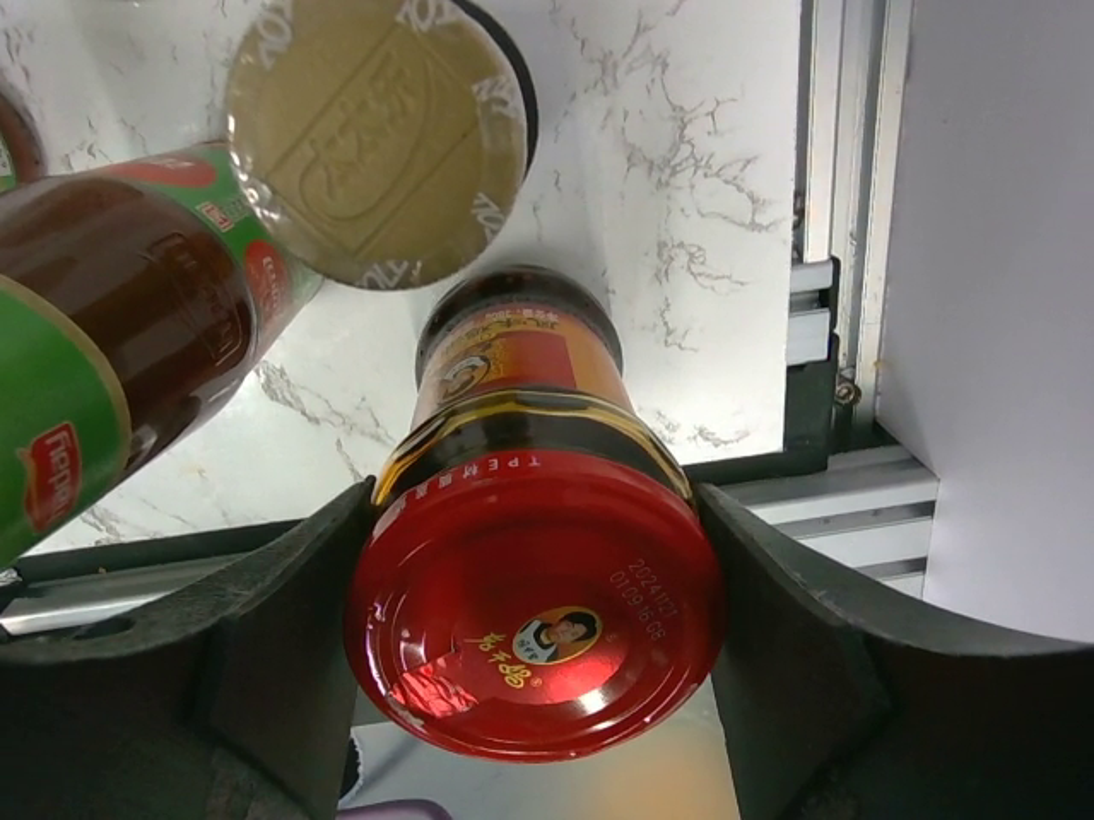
A gripper closing on the red-capped jar at 537,610 needs an opening of about 6.2 centimetres.
Looking through the camera, the red-capped jar at 537,610 is about 10.7 centimetres away.
